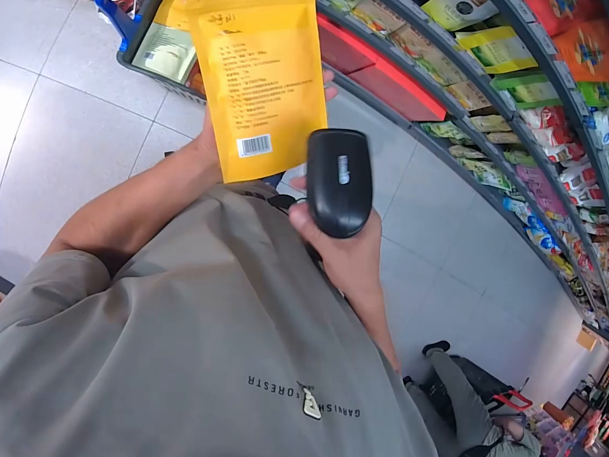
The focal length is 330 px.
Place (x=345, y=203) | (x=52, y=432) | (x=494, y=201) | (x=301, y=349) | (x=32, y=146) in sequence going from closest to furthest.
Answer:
(x=52, y=432) → (x=301, y=349) → (x=345, y=203) → (x=32, y=146) → (x=494, y=201)

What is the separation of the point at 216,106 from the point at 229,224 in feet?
0.46

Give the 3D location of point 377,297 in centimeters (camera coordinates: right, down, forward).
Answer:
(8.5, 7.6, 36.4)

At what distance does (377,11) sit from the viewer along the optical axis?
0.82 m

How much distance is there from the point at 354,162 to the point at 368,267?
10.6cm

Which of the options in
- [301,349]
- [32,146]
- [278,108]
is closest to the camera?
[301,349]

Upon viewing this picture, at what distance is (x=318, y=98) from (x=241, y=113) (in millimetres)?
100

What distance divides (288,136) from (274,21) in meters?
0.13

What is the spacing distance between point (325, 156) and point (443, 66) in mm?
929

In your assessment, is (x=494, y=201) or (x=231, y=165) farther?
(x=494, y=201)

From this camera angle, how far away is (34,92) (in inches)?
37.51

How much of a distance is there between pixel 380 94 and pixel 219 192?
1.17 meters

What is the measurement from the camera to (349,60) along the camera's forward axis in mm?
1174

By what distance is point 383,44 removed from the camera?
38.14 inches

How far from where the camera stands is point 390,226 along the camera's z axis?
1.65m

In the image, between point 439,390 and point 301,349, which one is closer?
point 301,349

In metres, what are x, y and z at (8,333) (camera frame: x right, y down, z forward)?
(-0.175, 0.069, 0.134)

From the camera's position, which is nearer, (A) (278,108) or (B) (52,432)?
(B) (52,432)

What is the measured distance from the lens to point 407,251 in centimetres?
174.5

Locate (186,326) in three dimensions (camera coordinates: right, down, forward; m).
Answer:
(-0.080, 0.070, 0.213)

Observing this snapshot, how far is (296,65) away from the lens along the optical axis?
12.76 inches

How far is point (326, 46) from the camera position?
44.10 inches

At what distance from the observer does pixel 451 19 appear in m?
0.67
